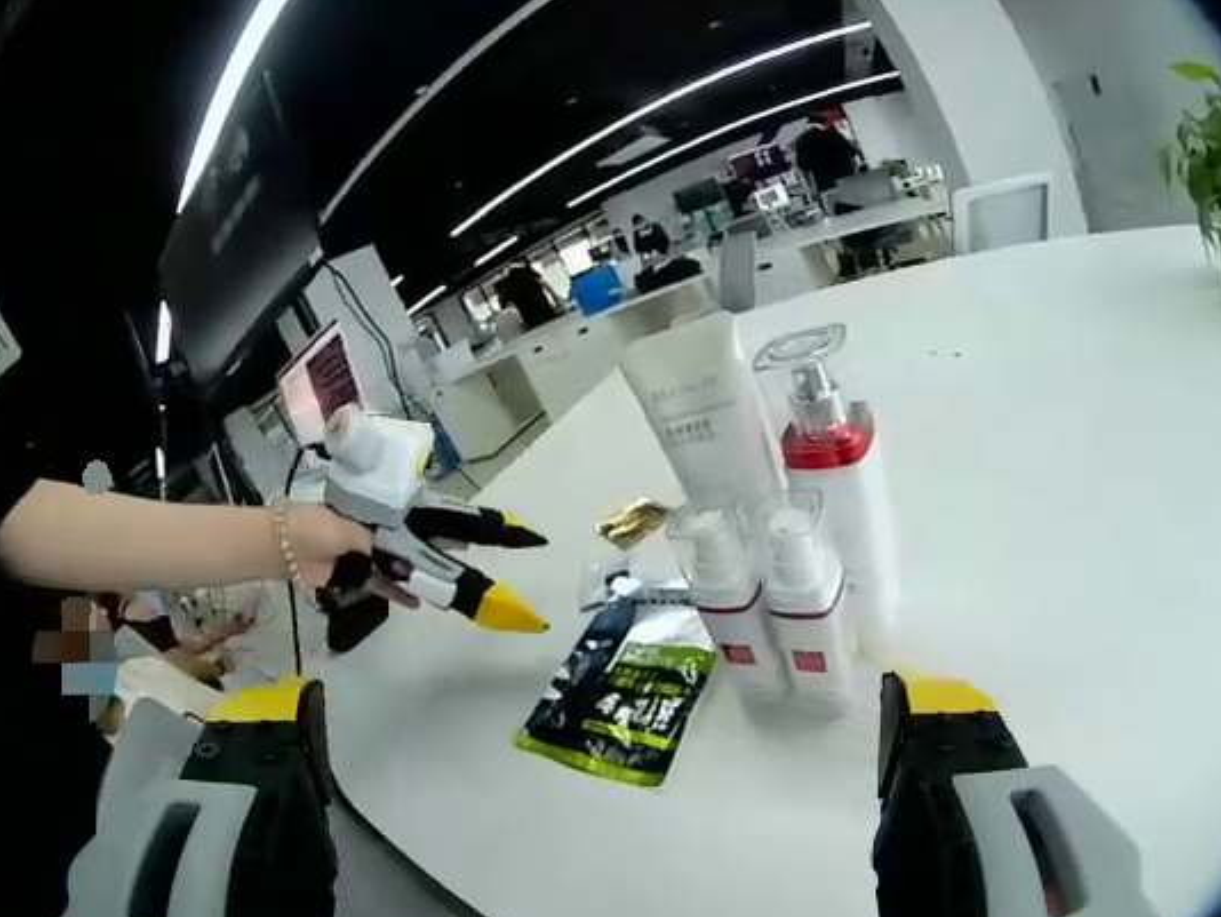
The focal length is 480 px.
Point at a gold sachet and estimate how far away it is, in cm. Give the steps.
Location: (636, 522)
Opposite edges: (606, 540), (666, 505)
Size in pixels = √((666 - 606)² + (540 - 505)²) = 69 px
Actual size ≈ 6.7 cm
Depth = focal length · actual size / size in pixels = 480 · 6.7 / 69 = 46.6 cm
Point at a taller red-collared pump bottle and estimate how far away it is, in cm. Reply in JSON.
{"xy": [838, 481], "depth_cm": 18.1}
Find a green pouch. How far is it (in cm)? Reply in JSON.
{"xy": [627, 694], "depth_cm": 27.6}
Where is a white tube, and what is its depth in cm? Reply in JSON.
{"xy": [705, 412], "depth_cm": 21.1}
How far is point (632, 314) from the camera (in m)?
2.825
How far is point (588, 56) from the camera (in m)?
2.718
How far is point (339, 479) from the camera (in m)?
0.300
